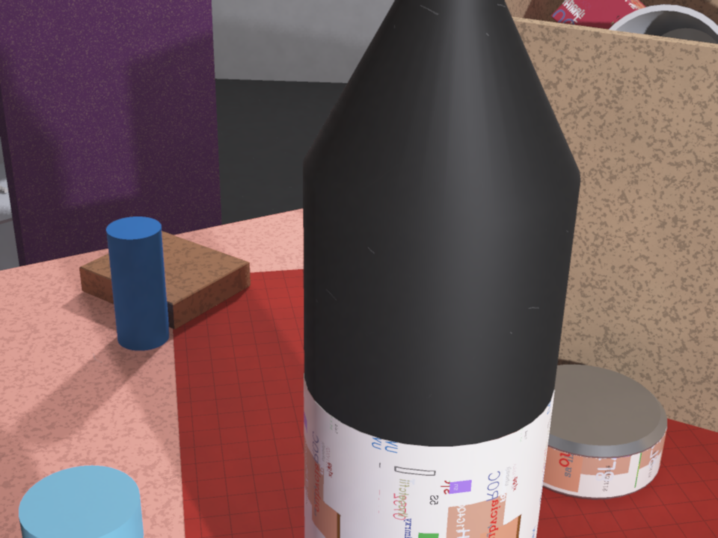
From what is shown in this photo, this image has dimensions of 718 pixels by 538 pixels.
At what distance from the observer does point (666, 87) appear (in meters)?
0.531

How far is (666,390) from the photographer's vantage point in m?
0.602

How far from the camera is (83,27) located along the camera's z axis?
1.681m

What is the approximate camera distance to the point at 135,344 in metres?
0.663

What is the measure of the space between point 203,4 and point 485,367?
1561 millimetres

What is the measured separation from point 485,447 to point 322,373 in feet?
0.188

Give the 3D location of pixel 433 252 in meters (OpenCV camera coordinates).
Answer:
(0.021, -0.005, 0.294)

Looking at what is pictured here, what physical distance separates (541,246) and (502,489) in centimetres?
8.8

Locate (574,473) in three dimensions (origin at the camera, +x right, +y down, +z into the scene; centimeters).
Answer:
(11.1, 10.5, 53.1)

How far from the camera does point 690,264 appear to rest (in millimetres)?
564

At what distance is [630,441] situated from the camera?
529 mm

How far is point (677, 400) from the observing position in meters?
0.601

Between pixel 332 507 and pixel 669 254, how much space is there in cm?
29.2

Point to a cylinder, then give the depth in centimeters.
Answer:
[138, 282], 64.2 centimeters

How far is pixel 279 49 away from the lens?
395.5 centimetres

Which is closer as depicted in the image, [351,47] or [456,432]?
[456,432]

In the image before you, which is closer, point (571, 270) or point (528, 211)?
point (528, 211)

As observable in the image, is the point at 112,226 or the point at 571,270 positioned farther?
the point at 112,226
